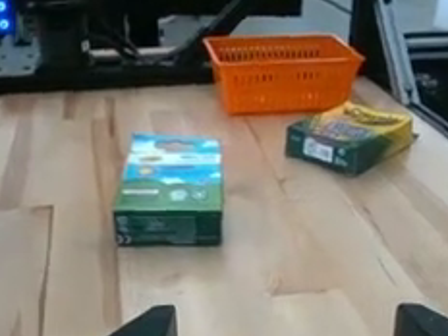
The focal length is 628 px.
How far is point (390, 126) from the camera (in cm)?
56.4
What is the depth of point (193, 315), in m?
0.357
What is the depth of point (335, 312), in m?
0.361
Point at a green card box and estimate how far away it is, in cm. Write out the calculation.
Position in the image: (172, 186)
Opposite edges: (118, 188), (223, 188)
Size in the image = 223 - 118 = 105 px
Real size ≈ 7.2 cm
Distance = focal length × real size / size in the image = 628 × 7.2 / 105 = 43.1 cm
